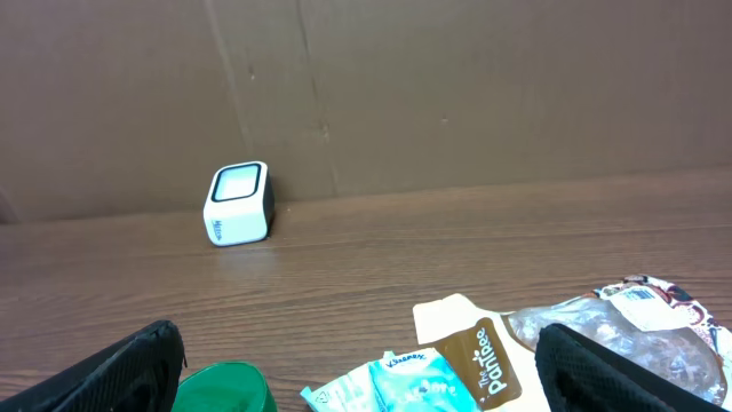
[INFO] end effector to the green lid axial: 79 mm
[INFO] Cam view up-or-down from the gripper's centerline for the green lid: down
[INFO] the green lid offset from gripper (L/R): left: 79 mm
